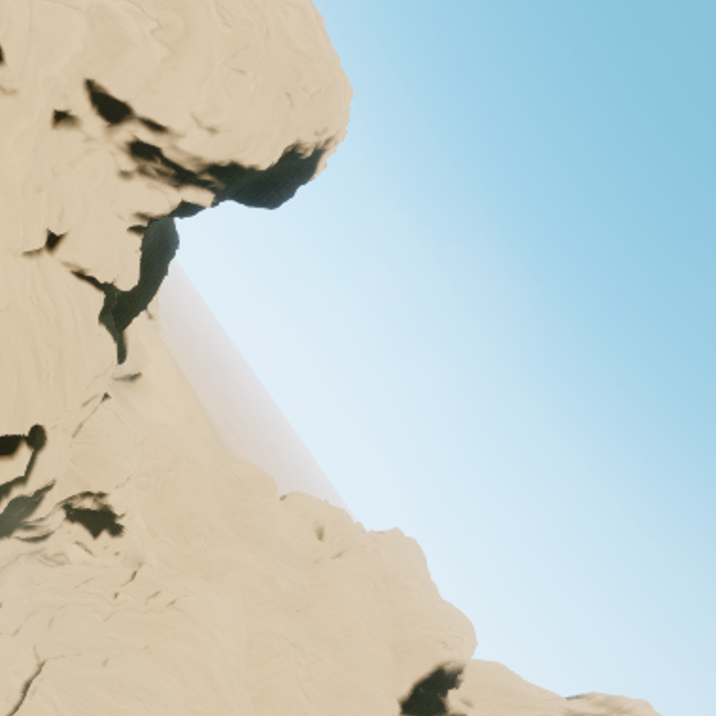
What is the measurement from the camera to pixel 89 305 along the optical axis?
1311 inches

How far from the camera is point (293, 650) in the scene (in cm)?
7258

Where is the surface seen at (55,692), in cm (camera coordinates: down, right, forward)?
(2153, -1960, 3646)

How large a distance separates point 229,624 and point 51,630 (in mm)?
14201

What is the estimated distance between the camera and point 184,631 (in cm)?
4582

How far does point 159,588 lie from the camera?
51.2m

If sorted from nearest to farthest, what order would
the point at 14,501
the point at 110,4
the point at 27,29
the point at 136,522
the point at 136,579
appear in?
the point at 27,29, the point at 110,4, the point at 14,501, the point at 136,579, the point at 136,522

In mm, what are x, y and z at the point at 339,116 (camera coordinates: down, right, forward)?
(-16217, -1598, 40783)

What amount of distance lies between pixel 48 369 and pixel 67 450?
16320 millimetres

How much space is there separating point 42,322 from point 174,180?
11.6 m

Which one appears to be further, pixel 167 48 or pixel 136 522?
pixel 136 522

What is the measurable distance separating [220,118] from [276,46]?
7.01 meters

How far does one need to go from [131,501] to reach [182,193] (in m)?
32.3

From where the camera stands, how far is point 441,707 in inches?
3194

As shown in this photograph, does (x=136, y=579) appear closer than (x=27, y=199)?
No

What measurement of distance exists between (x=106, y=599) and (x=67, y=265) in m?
30.1

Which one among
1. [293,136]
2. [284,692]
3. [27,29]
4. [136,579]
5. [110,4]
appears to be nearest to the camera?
[27,29]

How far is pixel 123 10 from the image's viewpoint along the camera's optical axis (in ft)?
98.5

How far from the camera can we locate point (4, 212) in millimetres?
27655

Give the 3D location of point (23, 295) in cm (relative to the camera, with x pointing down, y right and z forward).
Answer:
(-323, -1739, 2914)

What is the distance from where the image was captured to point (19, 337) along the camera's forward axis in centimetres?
2824

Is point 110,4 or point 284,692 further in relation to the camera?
point 284,692

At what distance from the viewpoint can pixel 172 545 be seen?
7650 cm
